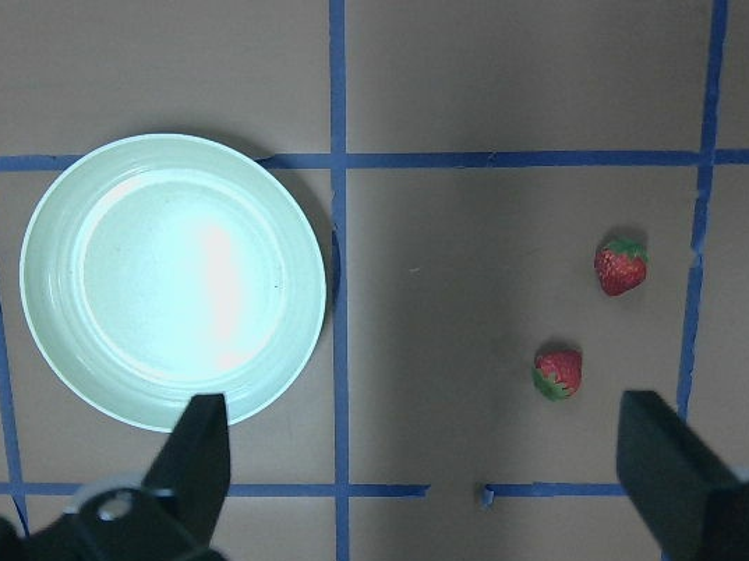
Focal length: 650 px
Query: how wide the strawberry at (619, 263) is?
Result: 33 millimetres
